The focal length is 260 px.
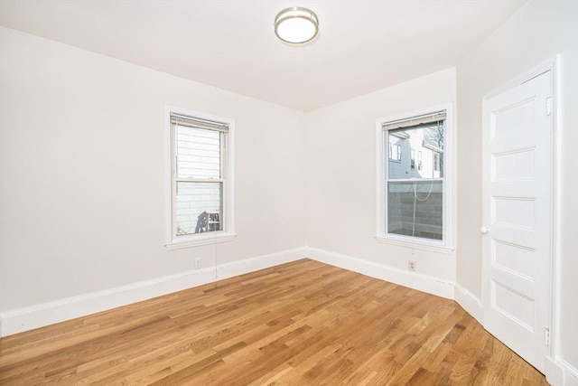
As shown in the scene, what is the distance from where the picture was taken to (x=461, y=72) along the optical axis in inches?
111

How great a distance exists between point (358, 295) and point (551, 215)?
2.00 m

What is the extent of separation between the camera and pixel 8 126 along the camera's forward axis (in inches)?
90.3

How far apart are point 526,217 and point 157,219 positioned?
3609 mm

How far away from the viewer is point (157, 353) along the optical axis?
80.6 inches

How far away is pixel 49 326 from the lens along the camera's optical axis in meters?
2.42

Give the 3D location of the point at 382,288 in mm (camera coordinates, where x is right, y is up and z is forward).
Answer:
(1208, -1237, 3309)

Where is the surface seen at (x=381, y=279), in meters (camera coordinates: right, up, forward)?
(1.31, -1.22, 3.61)

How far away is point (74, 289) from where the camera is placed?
2594 millimetres

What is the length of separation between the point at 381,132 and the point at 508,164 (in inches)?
68.8

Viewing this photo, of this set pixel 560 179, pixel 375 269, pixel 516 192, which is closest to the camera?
pixel 560 179

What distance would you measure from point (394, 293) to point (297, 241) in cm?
194

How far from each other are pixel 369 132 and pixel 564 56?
2224 mm

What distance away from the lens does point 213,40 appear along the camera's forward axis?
246cm

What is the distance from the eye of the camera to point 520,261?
201 cm

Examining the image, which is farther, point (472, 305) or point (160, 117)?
point (160, 117)

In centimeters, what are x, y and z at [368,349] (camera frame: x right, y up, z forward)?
(65, -127, 208)

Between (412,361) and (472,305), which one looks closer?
(412,361)

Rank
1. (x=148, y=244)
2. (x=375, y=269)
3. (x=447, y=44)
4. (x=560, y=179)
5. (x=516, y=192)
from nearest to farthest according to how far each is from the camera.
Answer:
(x=560, y=179), (x=516, y=192), (x=447, y=44), (x=148, y=244), (x=375, y=269)

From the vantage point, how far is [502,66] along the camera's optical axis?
2.21 metres

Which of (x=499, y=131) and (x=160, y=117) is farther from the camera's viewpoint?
(x=160, y=117)

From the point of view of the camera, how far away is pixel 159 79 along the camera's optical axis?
3.12 m

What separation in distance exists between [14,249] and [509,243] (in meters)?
4.32
